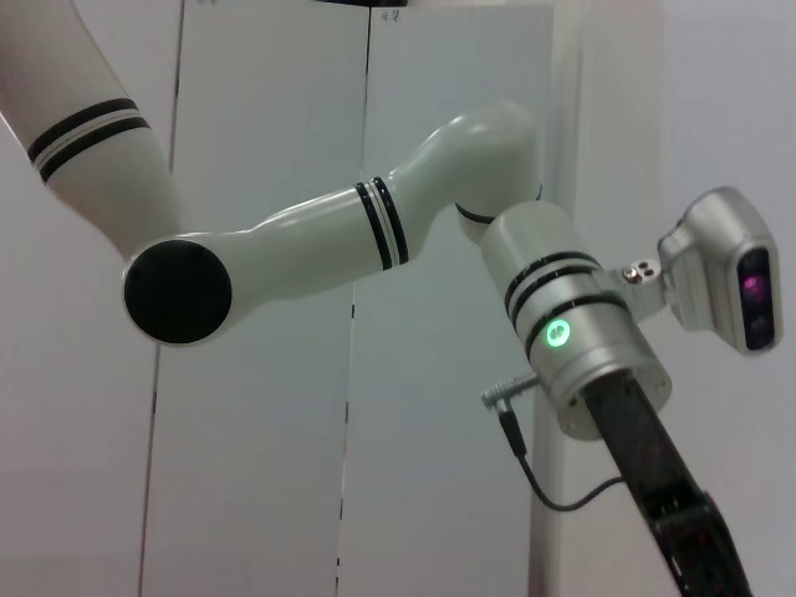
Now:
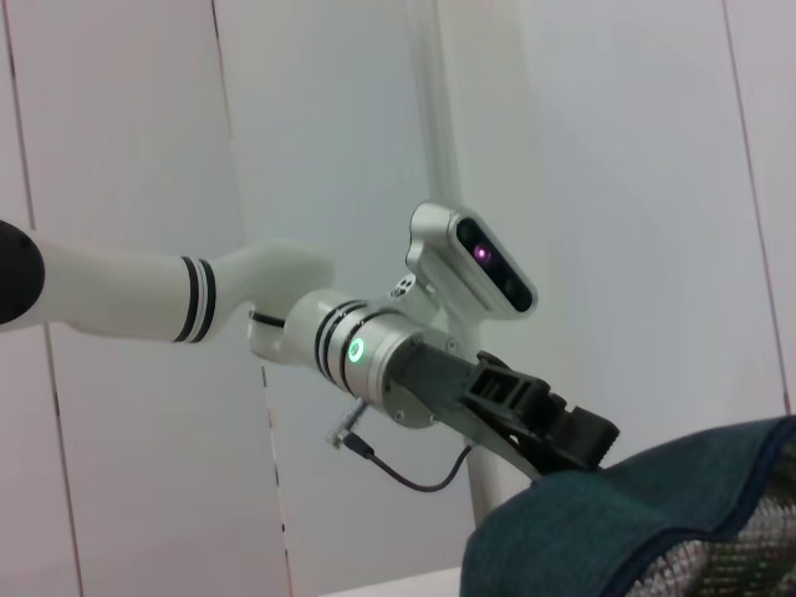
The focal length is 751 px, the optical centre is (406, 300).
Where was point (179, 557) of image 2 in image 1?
[235, 569]
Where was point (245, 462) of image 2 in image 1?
[313, 490]
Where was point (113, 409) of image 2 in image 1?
[203, 415]
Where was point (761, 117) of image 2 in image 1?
out of view
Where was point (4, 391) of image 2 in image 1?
[110, 378]
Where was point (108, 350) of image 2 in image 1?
[209, 358]
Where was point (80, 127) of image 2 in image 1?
[224, 149]
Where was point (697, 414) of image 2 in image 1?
[777, 557]
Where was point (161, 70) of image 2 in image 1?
[306, 107]
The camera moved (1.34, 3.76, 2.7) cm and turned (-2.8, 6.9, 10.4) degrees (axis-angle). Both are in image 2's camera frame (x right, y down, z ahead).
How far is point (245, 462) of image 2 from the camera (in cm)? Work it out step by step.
In image 1: (313, 490)
Lens distortion: small
Corrected for the turn = (313, 490) rotated by (2.8, -6.9, -10.4) degrees = (255, 477)
Parallax in y = 477 − 462 = 15 px
Pixels from centre = 477 − 300 = 177 px
Depth = (focal length × move down − pixels from centre × move ahead) ÷ parallax = (751 × 3.76 − 177 × 2.7) ÷ 15 = (2823.76 − 477.9) ÷ 15 = 2345.86 ÷ 15 = 156.4 cm
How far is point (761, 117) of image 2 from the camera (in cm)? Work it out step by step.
In image 1: out of view, so can't triangulate
Depth by eye ≈ 64.2 cm
